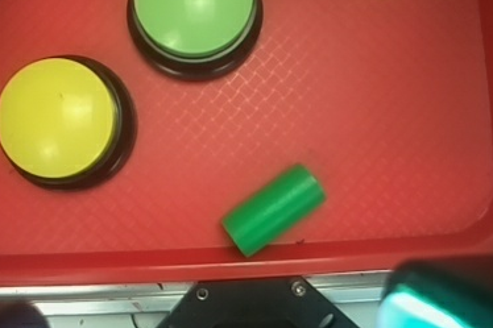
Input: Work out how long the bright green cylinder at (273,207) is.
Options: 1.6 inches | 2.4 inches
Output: 2.4 inches
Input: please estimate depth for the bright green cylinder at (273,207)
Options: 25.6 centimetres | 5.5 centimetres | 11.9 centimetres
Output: 25.6 centimetres
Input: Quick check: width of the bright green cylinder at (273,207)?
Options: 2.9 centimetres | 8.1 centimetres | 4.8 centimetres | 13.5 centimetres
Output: 2.9 centimetres
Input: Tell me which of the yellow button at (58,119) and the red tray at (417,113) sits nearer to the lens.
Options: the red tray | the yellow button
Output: the yellow button
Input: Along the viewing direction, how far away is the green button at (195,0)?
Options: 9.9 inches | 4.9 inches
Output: 9.9 inches
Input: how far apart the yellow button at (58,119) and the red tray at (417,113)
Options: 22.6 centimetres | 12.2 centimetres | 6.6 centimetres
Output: 22.6 centimetres
